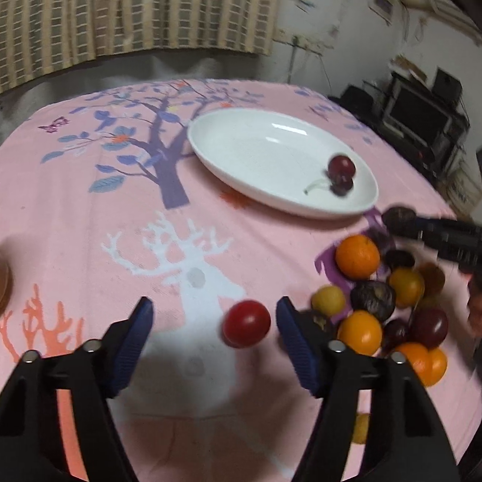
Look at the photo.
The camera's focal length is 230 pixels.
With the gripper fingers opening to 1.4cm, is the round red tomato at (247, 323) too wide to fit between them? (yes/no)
Yes

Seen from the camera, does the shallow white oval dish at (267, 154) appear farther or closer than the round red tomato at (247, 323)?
farther

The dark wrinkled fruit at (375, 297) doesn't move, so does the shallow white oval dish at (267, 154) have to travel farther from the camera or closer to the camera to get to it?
closer

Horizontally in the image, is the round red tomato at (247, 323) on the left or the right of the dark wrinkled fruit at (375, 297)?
left

